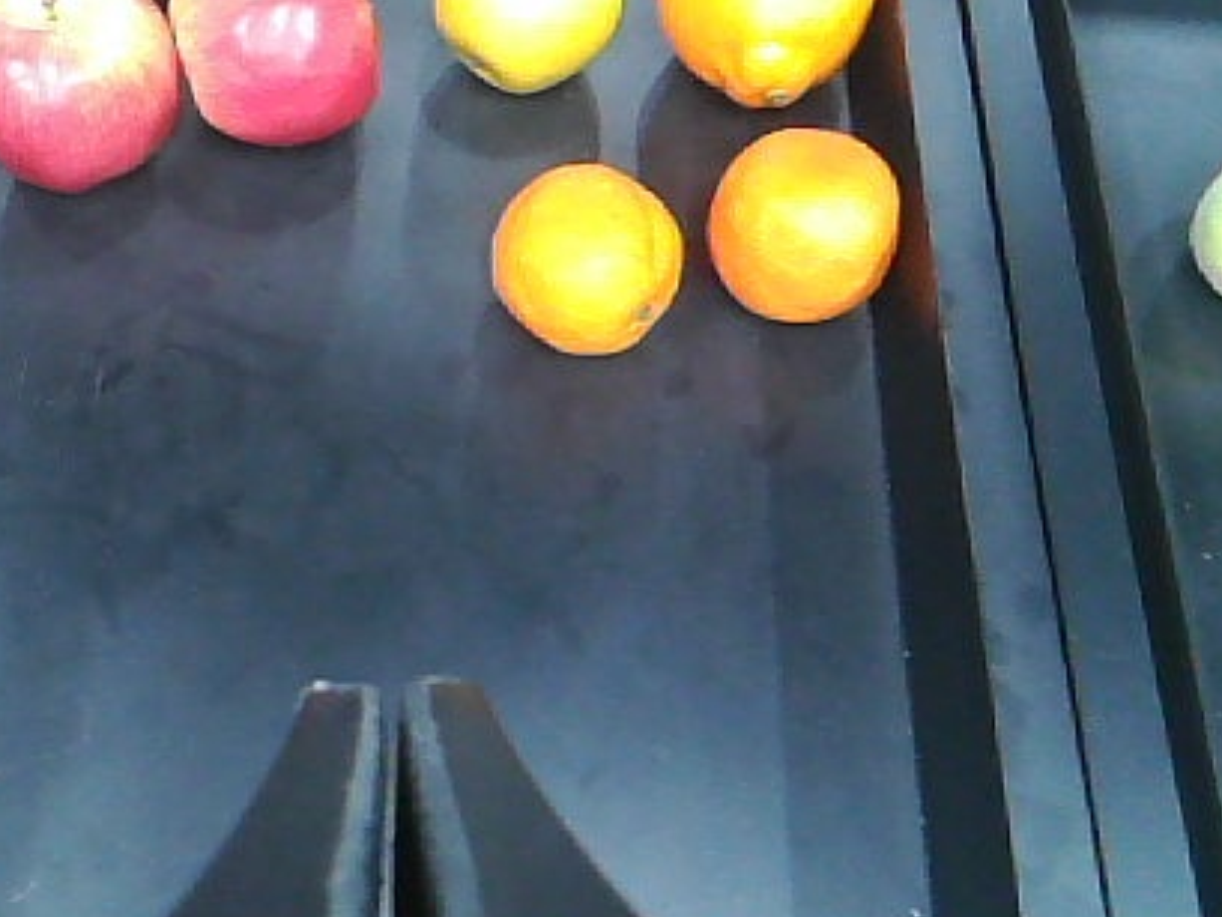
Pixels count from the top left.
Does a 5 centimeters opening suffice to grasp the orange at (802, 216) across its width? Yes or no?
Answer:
No.
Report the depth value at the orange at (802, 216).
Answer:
56.1 centimeters.
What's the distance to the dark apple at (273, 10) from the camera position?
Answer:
59.4 centimeters.
